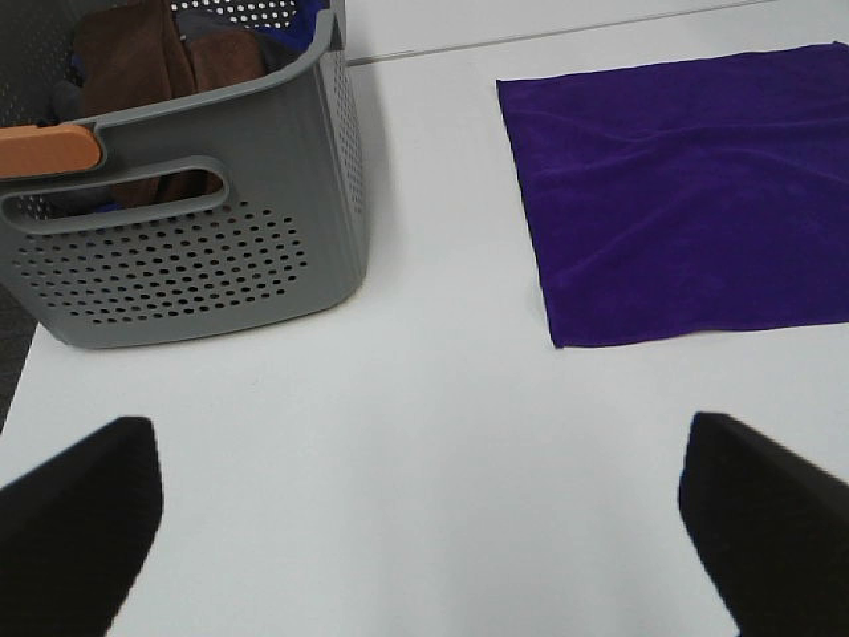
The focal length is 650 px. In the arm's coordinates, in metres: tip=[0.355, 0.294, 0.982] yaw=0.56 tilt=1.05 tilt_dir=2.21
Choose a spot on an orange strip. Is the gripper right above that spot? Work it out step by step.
Orange strip: at (47, 149)
Spot straight below the gripper: below the picture
Gap right in the picture ~ -0.193 m
Gap up in the picture ~ 0.207 m
Picture right, in the arm's axes = (cos(yaw), sin(yaw)) = (cos(0.56), sin(0.56)) = (0.847, 0.531)
Picture up, in the arm's axes = (-sin(yaw), cos(yaw)) = (-0.531, 0.847)
Move = gap right * picture right + gap up * picture up = -0.193 * (0.847, 0.531) + 0.207 * (-0.531, 0.847) = (-0.273, 0.073) m
Goal = tip + move = (0.355, 0.294) + (-0.273, 0.073) = (0.082, 0.367) m
Length of the move = sqrt((-0.273)**2 + 0.073**2) = 0.283 m
Lined up (within 0.02 m)? 0.283 >= 0.02, so no
